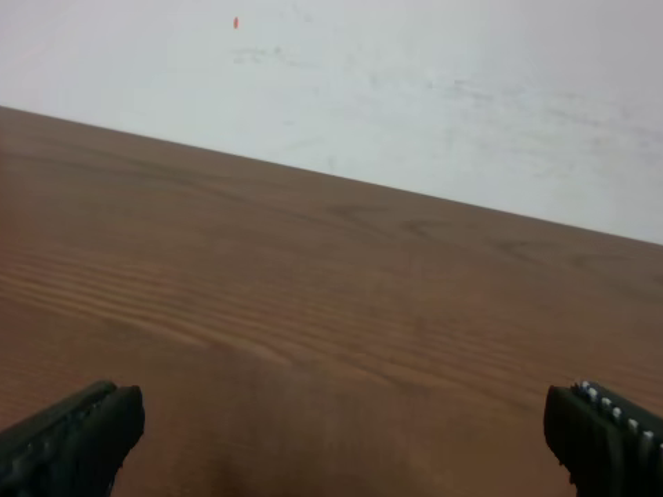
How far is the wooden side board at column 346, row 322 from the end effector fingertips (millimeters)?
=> 292mm
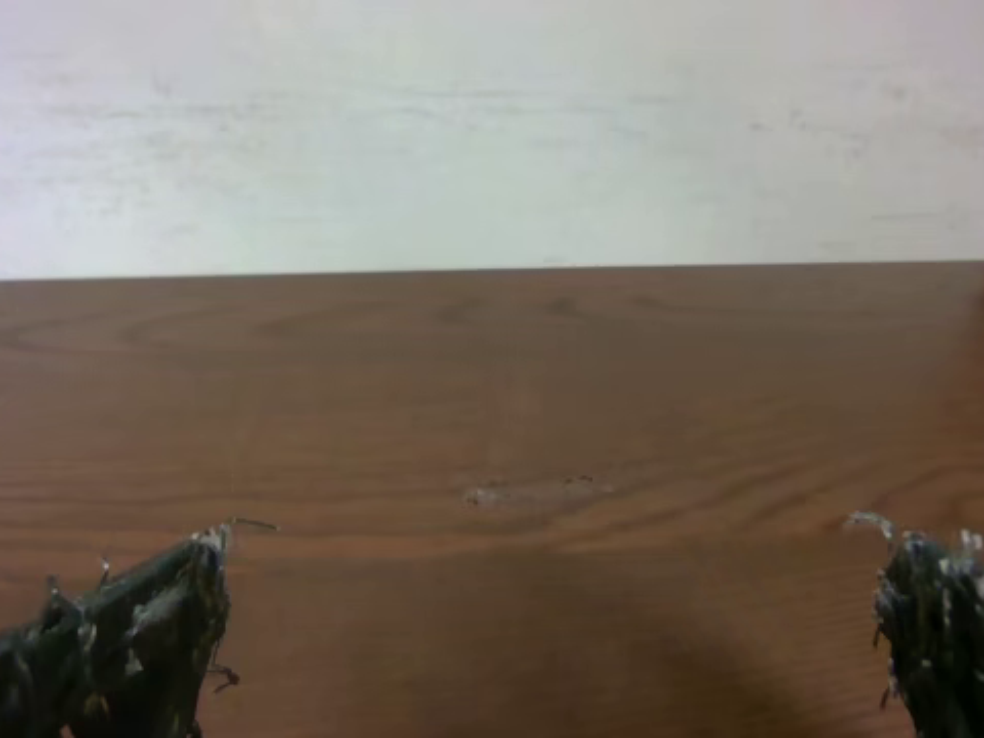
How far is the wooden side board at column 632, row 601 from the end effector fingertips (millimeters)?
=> 226mm
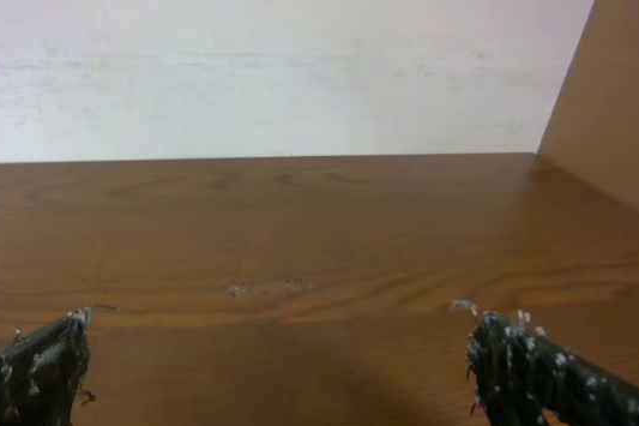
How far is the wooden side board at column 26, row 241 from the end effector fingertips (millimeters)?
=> 421mm
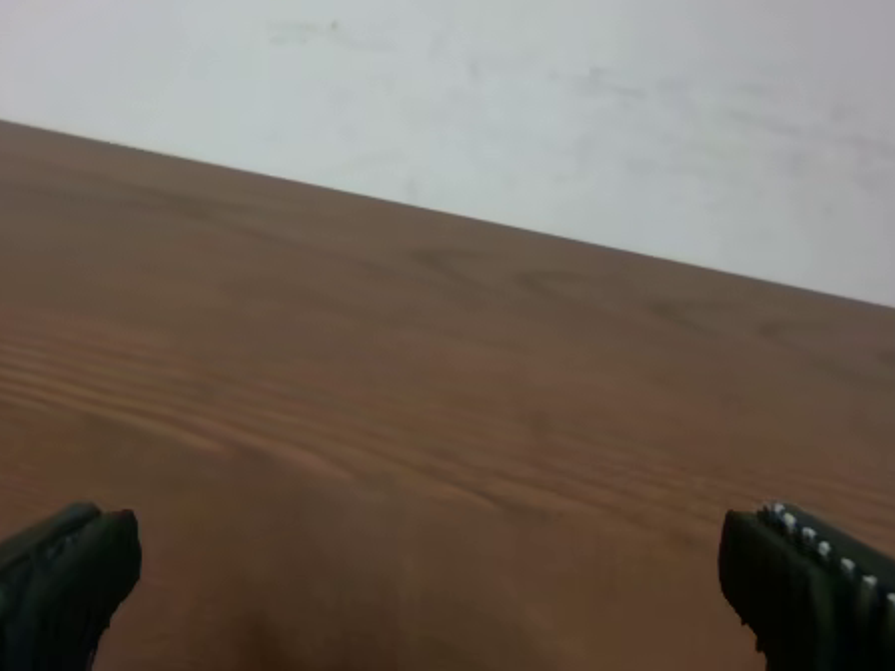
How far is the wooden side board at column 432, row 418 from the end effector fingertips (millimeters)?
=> 292mm
